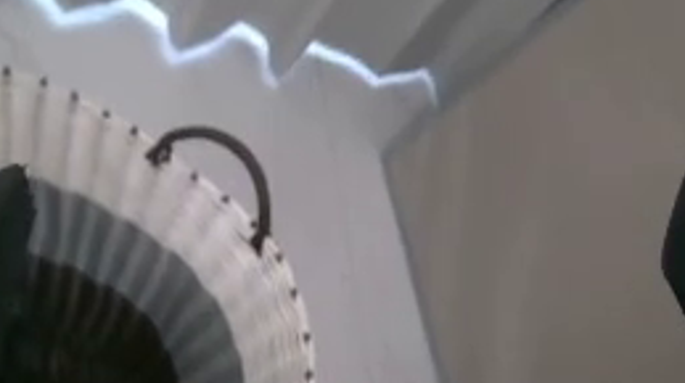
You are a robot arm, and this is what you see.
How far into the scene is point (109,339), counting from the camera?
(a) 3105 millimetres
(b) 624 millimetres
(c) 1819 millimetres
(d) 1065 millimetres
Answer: d
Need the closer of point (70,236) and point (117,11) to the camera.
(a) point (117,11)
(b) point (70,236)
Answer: b
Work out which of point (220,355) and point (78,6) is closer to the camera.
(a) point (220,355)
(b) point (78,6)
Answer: a
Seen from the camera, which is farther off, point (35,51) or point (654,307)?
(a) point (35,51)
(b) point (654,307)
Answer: a
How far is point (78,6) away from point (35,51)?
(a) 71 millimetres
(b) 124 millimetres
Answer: b
